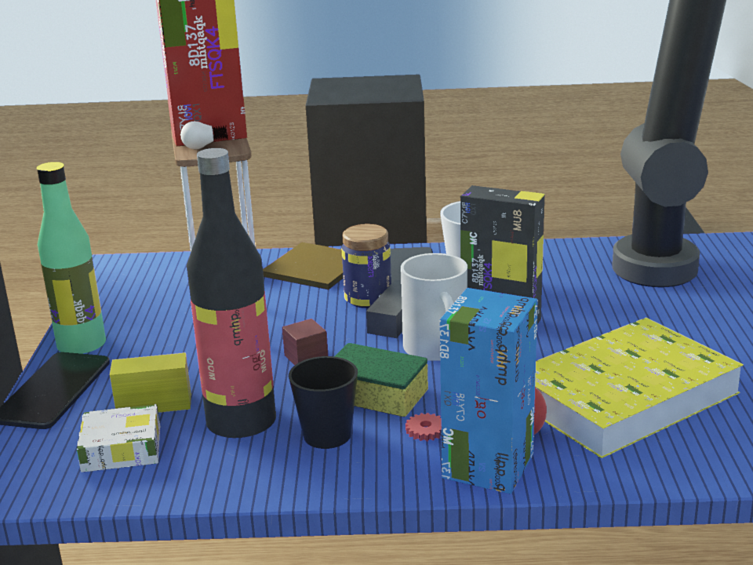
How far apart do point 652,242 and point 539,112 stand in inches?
154.12

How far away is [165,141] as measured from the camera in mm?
5021

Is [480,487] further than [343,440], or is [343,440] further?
[343,440]

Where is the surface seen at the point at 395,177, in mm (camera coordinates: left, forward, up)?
(-49, 2707, 266)

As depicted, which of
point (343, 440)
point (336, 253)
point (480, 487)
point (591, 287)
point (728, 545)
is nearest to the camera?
point (480, 487)

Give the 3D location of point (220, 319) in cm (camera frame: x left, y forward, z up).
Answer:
(15.5, 106.0, -3.7)

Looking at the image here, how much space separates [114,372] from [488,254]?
0.46m

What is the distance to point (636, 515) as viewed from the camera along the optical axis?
1.00 meters

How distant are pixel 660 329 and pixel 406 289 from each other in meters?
0.29

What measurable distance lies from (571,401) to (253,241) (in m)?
0.41

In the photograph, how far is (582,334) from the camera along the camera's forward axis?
1.30 metres

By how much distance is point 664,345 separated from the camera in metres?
1.19

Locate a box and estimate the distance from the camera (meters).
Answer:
(503, 241), 1.269 meters

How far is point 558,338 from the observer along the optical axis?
1.29 metres

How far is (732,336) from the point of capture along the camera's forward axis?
4.196 ft

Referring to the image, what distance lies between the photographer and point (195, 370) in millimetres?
1253

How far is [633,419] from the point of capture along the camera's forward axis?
1.07m

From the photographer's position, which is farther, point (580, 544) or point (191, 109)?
point (580, 544)

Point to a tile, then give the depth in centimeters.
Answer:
(308, 266), 148.9 centimeters
